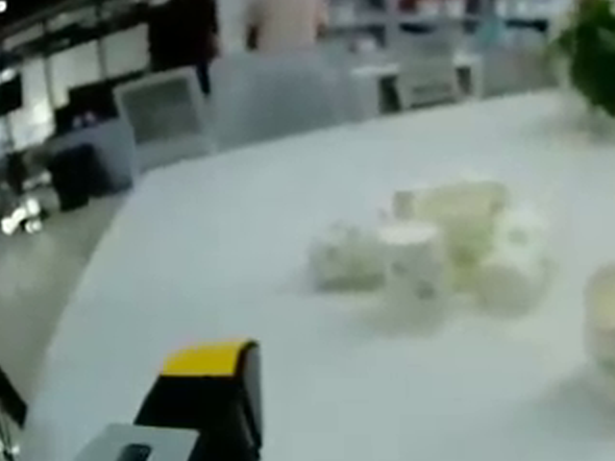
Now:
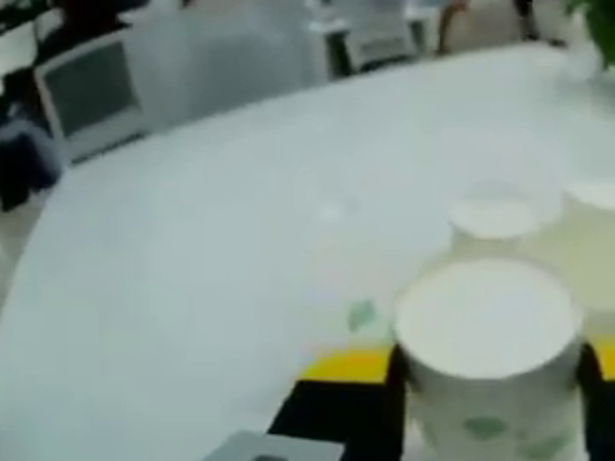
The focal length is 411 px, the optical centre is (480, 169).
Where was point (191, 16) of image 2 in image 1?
[250, 57]
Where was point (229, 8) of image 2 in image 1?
[287, 55]
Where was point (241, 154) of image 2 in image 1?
[291, 166]
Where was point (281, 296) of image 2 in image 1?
[303, 239]
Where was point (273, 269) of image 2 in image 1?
[302, 226]
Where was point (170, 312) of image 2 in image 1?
[231, 245]
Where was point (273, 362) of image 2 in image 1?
[289, 266]
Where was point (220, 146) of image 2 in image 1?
[276, 160]
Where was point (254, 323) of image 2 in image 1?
[283, 250]
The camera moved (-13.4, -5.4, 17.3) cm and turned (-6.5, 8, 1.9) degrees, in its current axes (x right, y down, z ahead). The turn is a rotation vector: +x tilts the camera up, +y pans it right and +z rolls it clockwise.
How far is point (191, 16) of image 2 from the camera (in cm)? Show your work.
In image 1: (250, 57)
Lens distortion: too large to triangulate
Estimated depth ≈ 67.9 cm
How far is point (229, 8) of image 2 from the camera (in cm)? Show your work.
In image 1: (287, 55)
Lens distortion: too large to triangulate
Estimated depth ≈ 73.0 cm
